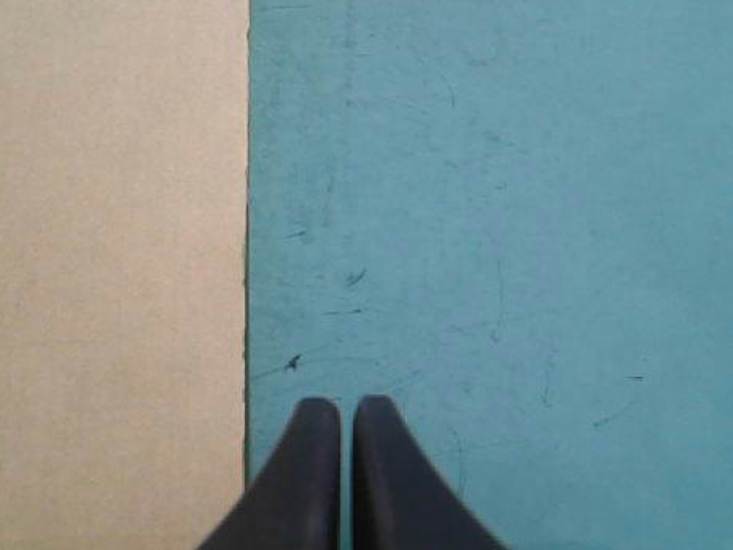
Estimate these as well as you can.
Input: camera to the spot at column 226, row 38 longer than camera to the spot at column 291, row 409?
Output: Yes.
Input: What depth does the camera see the spot at column 589, row 201 at (inches)? Leave out the unit.
Output: 10.2
Input: i need the depth for the spot at column 447, row 283
Use inches. Leave out the unit.
Output: 9.8
Input: Is the spot at column 646, row 16 or is the spot at column 717, row 387 the farther one from the camera?
Output: spot at column 646, row 16
Input: Depth estimate for the spot at column 250, row 166, please. Use inches. Leave out the unit.
Output: 10.1
Input: how far is it the spot at column 291, row 409 to the spot at column 646, row 16
Use inches. Leave out the unit.
Output: 7.3
Input: How far do you reckon the spot at column 589, row 201 is from the spot at column 226, row 38 (inches)? Leave out the unit.
Output: 5.3
